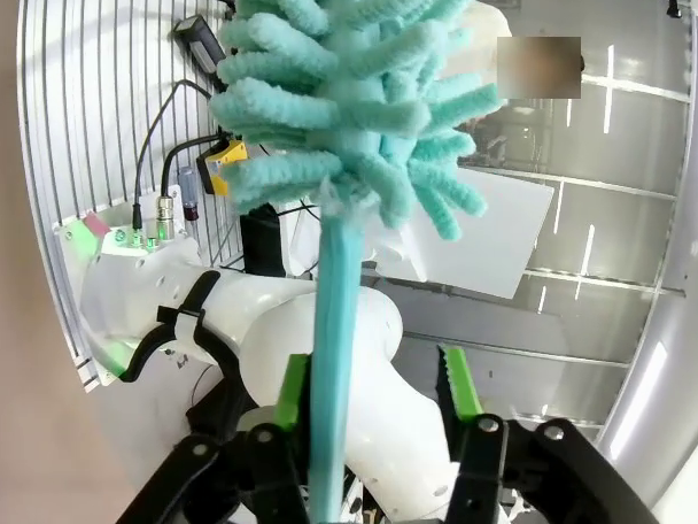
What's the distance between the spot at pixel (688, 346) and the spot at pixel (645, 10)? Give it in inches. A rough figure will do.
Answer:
81
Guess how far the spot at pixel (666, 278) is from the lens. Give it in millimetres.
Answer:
2131
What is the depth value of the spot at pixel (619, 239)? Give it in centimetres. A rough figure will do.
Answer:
223
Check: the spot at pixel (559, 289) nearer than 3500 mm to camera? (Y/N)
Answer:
Y
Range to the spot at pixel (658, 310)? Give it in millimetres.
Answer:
2195
